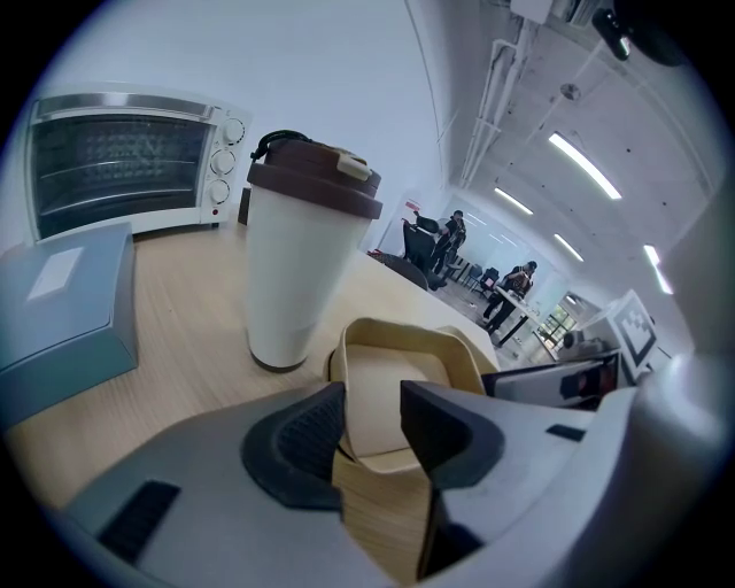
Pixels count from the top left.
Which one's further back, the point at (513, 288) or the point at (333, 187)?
point at (513, 288)

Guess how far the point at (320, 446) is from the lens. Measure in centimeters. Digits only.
6.7

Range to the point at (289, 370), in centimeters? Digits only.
16.4

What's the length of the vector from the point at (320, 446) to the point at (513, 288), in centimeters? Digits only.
360.4

